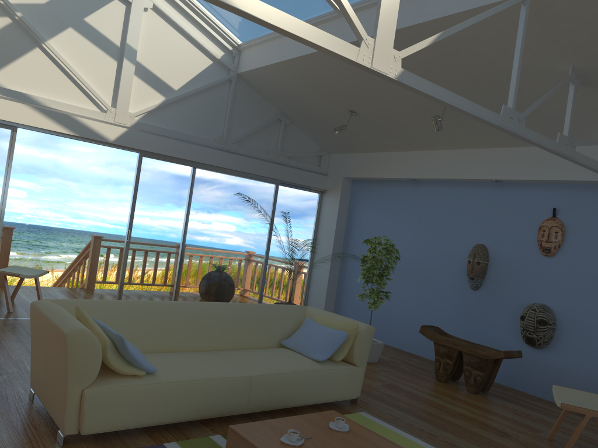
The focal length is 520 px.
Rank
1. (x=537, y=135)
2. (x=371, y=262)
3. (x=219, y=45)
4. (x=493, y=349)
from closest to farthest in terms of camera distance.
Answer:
(x=537, y=135) < (x=493, y=349) < (x=371, y=262) < (x=219, y=45)

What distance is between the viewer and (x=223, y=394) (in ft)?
10.9

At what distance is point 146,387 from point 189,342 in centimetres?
85

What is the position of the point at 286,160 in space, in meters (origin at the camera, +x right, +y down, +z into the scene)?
(-0.18, -0.91, 7.37)

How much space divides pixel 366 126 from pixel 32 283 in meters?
8.74

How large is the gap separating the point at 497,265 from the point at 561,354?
44.3 inches

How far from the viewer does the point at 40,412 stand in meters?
3.19

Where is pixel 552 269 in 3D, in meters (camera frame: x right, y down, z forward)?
(2.60, 0.46, 5.32)

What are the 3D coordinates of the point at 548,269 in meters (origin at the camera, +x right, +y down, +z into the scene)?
(2.57, 0.47, 5.35)

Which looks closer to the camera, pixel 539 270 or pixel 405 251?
pixel 539 270

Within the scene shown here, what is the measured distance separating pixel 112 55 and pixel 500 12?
4.08 meters

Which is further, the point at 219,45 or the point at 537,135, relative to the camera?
the point at 219,45

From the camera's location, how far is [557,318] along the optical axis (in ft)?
17.1

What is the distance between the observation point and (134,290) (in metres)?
6.15

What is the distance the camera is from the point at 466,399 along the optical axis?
15.8 ft

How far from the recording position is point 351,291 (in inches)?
295

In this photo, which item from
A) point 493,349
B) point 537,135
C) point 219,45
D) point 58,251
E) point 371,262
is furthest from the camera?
point 58,251

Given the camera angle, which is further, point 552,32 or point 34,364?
point 552,32

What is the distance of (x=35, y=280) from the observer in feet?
20.4

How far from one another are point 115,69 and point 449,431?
5004 mm

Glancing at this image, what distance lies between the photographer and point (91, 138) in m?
5.64

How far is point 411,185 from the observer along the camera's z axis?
6.86 meters

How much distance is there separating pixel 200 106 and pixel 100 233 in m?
6.76
